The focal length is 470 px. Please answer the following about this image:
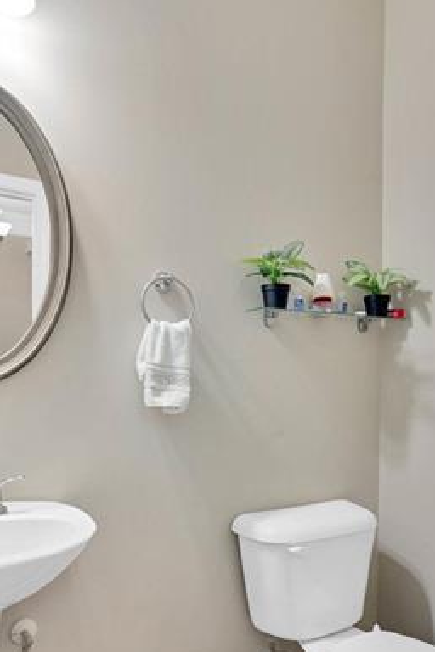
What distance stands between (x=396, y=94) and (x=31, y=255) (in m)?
1.48

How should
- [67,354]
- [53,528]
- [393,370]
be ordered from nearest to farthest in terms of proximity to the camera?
[53,528] < [67,354] < [393,370]

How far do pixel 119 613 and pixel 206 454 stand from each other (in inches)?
20.6

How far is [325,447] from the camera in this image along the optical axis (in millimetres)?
1667

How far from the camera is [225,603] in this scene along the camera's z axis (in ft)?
4.62

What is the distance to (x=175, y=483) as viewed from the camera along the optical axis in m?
1.38

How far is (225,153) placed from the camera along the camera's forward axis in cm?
159

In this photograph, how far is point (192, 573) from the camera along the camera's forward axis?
1368 mm

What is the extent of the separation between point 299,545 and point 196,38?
156cm

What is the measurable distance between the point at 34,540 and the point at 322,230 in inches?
53.5

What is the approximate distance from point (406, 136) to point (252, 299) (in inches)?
34.4

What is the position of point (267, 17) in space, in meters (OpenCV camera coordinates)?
(0.16, -1.00, 1.73)

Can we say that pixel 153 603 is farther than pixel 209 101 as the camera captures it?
No

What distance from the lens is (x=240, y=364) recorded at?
1.53 meters

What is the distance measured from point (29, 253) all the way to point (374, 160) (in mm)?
1340

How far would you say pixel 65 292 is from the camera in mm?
1283

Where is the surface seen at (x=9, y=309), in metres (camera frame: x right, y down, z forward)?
(-0.54, -0.04, 1.22)

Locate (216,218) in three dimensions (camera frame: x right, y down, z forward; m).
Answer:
(0.00, -0.33, 1.55)

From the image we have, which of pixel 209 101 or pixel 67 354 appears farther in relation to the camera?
pixel 209 101

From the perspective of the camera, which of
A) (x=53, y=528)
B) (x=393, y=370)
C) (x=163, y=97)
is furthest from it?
(x=393, y=370)

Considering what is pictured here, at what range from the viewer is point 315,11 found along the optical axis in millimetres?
1836

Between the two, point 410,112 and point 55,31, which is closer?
point 55,31

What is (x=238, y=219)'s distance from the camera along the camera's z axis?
159cm
